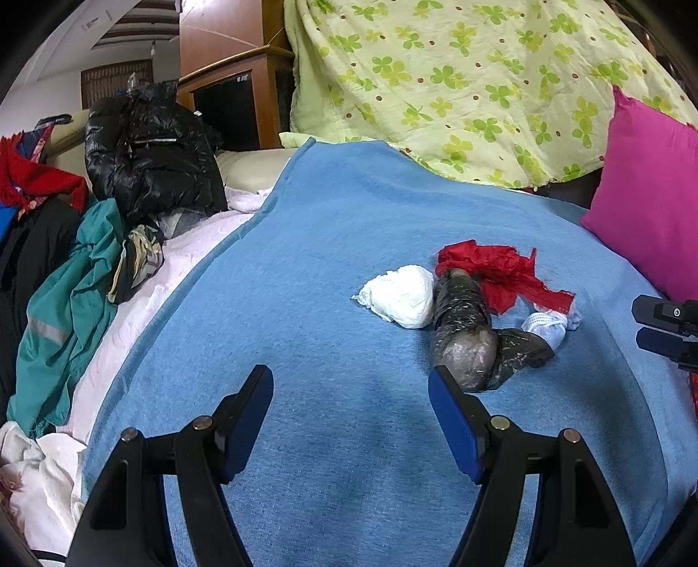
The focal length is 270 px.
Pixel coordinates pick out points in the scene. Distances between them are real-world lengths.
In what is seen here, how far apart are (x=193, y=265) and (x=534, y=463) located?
426mm

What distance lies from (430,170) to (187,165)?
1.981 feet

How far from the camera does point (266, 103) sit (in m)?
0.724

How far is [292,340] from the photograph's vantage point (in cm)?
23.1

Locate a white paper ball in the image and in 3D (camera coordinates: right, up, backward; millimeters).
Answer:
(400,296), at (44, -11, -229)

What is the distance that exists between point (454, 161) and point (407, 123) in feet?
0.602

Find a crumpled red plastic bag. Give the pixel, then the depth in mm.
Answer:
(498,271), 254 mm

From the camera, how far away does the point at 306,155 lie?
0.580 meters

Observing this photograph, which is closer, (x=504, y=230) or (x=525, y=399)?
(x=525, y=399)

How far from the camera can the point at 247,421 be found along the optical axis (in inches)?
3.10

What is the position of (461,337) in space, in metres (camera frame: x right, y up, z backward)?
(0.078, -0.036, -0.171)

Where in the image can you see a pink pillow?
[647, 210]

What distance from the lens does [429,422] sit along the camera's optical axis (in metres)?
0.162

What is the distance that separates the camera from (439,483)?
0.416ft

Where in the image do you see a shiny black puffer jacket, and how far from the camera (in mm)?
(148, 162), 396 mm

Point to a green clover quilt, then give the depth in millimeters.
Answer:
[472,87], 676 millimeters

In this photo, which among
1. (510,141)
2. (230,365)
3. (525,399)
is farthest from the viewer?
(510,141)

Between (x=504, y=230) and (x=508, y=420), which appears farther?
(x=504, y=230)

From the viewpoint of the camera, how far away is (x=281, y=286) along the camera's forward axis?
0.956ft

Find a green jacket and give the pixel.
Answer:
(69, 306)

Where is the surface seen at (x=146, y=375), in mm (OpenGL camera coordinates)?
(-202, -88, -200)

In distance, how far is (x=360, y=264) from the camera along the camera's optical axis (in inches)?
12.51

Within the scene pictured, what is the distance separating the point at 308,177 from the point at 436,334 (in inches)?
18.15
